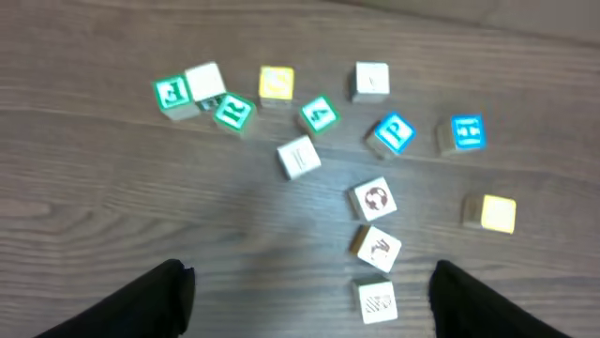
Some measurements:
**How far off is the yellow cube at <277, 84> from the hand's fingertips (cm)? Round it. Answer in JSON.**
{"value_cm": 22}

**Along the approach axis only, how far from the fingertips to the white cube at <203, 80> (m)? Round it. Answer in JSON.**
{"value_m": 0.21}

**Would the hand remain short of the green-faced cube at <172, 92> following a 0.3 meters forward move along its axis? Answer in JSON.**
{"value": false}

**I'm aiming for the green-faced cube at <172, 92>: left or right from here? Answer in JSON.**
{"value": "left"}

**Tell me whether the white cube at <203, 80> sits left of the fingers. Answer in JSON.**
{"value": true}

